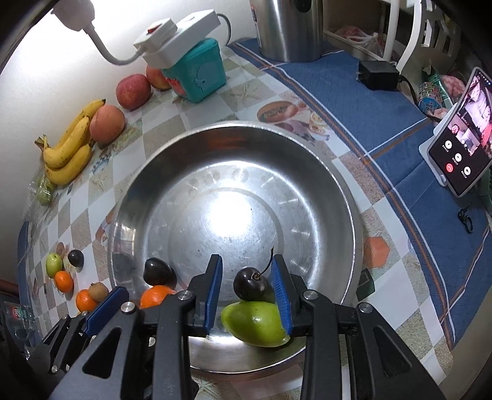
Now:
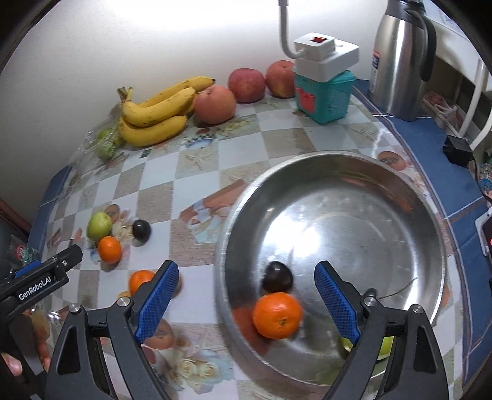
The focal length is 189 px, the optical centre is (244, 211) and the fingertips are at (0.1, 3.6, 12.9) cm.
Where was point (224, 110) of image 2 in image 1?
[111, 128]
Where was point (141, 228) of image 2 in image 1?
[76, 257]
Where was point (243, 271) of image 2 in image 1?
[134, 272]
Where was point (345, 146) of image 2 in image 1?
[220, 116]
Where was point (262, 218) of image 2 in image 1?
[141, 220]
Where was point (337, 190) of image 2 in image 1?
[208, 167]
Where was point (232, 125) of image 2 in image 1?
[122, 137]
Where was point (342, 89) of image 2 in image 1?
[202, 60]
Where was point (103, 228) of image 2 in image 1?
[54, 266]
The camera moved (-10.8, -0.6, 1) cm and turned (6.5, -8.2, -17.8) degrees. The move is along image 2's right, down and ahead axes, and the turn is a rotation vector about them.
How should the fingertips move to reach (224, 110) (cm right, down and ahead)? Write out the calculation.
In image 1: (111, 128)
Lens distortion: too large to triangulate
Depth by eye ≈ 28.0 cm
Right of the camera ≈ -3.4 cm
Down from the camera ≈ -16.7 cm
Offset = (right, down, depth) - fingertips = (-3.4, -16.7, 28.0) - (0.1, 3.6, 12.9) = (-3.5, -20.3, 15.1) cm
Between the fingers? no
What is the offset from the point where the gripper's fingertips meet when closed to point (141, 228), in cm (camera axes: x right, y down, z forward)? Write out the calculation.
In image 1: (76, 257)
Lens distortion: too large to triangulate
Depth by eye ≈ 20.8 cm
Right of the camera ≈ -12.8 cm
Down from the camera ≈ 2.1 cm
Offset = (right, down, depth) - fingertips = (-12.8, 2.1, 20.8) - (0.1, 3.6, 12.9) = (-12.9, -1.5, 7.9) cm
Between the fingers? no
